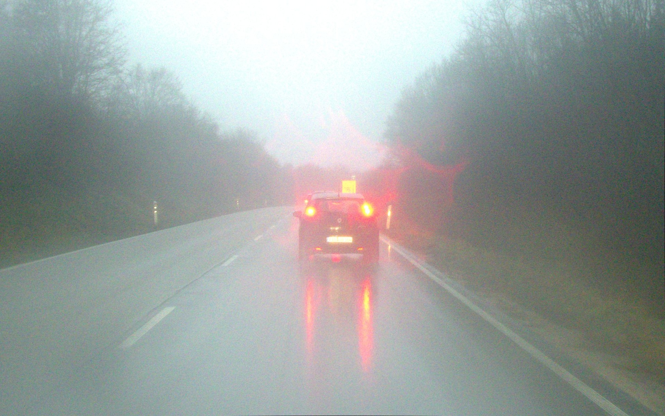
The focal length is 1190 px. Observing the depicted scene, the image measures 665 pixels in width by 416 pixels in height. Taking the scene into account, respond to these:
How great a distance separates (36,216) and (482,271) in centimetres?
1929

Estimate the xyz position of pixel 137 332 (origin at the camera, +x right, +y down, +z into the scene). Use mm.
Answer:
(-2021, 1339, 12452)

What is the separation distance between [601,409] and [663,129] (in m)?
19.2

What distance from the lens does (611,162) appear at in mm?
28661

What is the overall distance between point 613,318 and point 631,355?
9.67 feet

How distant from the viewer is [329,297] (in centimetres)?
2348

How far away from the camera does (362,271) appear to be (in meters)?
23.5

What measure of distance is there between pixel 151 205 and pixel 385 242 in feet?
81.3

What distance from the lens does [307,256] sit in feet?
77.4

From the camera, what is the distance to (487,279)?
20099 millimetres

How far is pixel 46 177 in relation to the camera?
44316 mm

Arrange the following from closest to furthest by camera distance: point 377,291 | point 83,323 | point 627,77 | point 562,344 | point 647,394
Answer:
point 647,394, point 562,344, point 83,323, point 377,291, point 627,77

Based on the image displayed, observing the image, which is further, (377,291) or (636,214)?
(636,214)

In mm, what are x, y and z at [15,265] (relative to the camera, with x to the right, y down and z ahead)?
(-6010, 1173, 22643)

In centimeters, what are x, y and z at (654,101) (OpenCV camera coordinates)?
(732, -230, 2680)

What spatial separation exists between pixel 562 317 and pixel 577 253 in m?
17.6

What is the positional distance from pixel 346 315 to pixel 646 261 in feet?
23.9

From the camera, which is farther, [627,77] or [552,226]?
[552,226]

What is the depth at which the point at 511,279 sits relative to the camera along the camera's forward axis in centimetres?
1975

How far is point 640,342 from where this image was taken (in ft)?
38.5

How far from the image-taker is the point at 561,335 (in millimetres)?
12933

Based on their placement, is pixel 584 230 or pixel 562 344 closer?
pixel 562 344

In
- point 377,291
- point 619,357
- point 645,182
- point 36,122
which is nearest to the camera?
point 619,357
